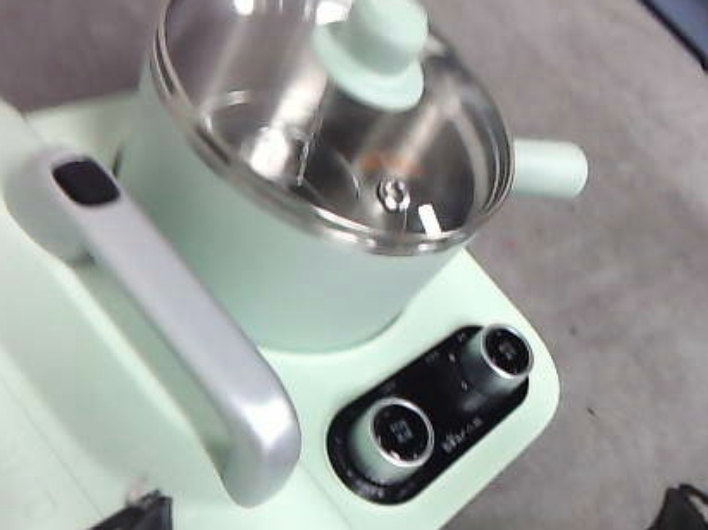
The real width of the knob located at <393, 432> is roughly 3.6 centimeters.
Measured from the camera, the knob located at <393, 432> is 33.0 centimeters away.
